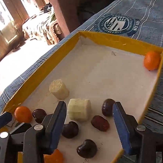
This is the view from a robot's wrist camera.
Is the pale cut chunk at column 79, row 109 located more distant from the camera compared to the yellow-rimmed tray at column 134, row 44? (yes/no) no
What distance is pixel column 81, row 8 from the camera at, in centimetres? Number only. 122
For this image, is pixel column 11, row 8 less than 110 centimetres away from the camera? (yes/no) no
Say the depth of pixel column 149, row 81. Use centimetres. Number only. 20
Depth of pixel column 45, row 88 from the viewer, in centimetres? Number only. 27
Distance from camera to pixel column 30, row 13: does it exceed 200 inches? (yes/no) no
